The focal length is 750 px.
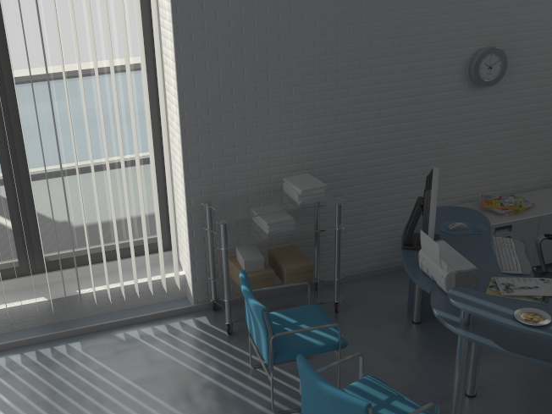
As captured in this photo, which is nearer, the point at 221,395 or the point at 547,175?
the point at 221,395

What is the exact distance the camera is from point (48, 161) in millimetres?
5219

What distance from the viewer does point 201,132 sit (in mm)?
4944

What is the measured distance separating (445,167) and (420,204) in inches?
55.3

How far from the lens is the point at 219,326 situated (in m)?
5.17

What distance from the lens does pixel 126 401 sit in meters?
4.38

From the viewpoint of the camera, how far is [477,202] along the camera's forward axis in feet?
19.3

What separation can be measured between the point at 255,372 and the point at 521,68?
2.98 m

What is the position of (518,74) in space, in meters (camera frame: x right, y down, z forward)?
(1.77, -0.96, 5.71)

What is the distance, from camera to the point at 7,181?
508cm

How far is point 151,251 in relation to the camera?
18.7 ft

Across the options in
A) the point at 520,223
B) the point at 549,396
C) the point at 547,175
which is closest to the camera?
the point at 549,396

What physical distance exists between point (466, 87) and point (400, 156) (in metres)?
0.67

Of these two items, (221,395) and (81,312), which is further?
(81,312)

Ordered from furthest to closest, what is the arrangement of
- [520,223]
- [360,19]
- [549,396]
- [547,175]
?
[547,175]
[520,223]
[360,19]
[549,396]

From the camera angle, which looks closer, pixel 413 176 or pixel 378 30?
pixel 378 30

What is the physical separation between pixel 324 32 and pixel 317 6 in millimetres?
179

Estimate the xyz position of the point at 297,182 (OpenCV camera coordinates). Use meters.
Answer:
(0.14, -0.16, 5.05)

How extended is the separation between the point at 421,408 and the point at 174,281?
8.21ft

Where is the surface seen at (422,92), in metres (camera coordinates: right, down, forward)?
(1.03, -0.80, 5.46)

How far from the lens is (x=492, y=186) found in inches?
236

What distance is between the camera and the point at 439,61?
5.43 m

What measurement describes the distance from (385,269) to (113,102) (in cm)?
241
